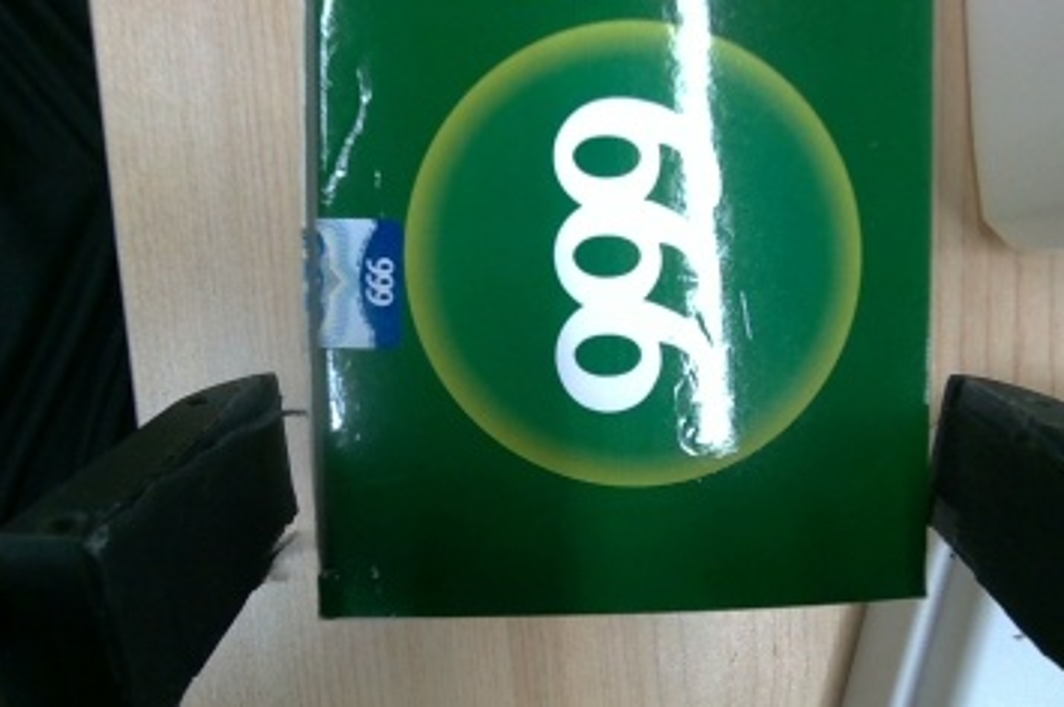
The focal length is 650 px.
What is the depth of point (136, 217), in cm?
14.7
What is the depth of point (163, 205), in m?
0.147
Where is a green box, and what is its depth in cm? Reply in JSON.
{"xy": [618, 247], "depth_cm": 7.7}
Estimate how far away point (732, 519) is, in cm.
7.9
